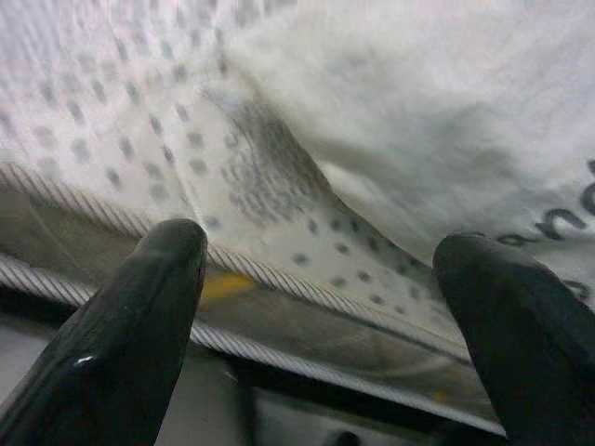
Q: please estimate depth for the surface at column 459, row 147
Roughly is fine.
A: ~17 centimeters.
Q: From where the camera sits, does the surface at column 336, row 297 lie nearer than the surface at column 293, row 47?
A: No.
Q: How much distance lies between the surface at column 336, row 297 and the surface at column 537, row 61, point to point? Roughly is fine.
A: ~16 centimeters.
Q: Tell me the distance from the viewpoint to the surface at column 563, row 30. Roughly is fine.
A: ~16 centimeters.
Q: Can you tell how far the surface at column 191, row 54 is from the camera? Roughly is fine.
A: ~24 centimeters.
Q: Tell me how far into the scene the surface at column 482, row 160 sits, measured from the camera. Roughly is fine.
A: ~17 centimeters.
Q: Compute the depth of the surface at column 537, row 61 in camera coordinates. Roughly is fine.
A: ~16 centimeters.
